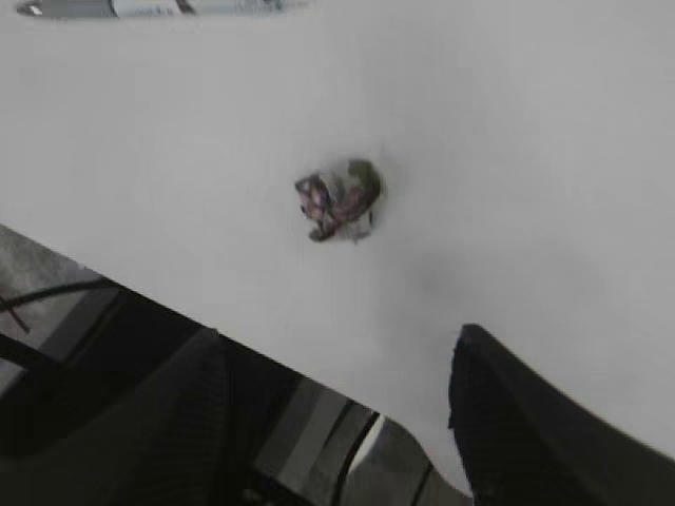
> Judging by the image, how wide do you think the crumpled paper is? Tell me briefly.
Approximately 1.7 inches.
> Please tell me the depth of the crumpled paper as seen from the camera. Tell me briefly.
Somewhere near 10.1 inches.
